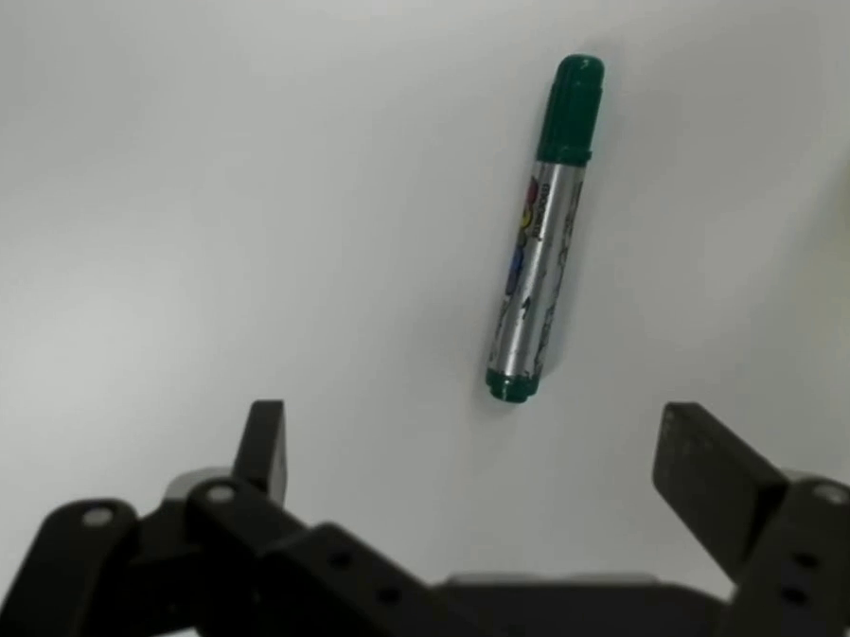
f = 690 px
Along whichever side is longest, how long is the marker? 119 mm
What does the marker measure across? 17 mm
Please tell me how long the green cap at pixel column 571, row 116 is. 34 mm
will need to grip the green cap at pixel column 571, row 116, how wide is it 16 mm
Estimate the distance from the camera to the green cap at pixel column 571, row 116. 227 mm
